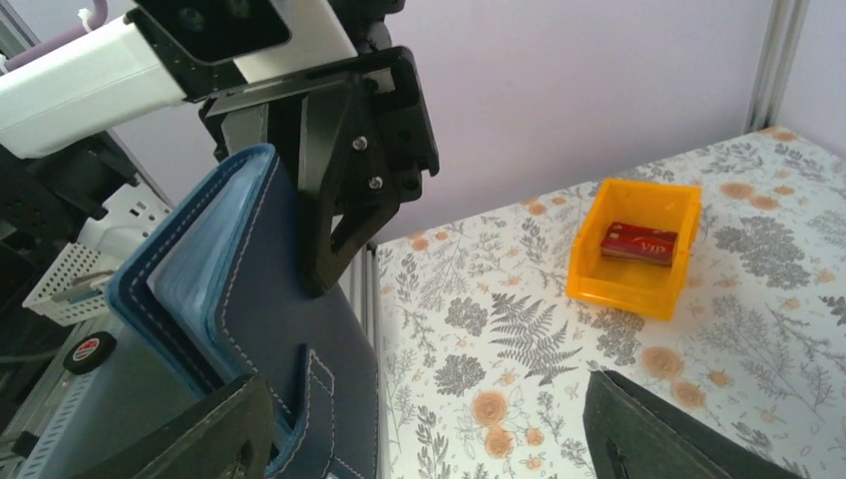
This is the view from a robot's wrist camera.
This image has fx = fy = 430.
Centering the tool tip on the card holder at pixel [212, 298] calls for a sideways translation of 5 cm to the left.
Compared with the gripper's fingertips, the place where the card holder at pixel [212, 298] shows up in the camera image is higher.
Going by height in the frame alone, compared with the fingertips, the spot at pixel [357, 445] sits lower.
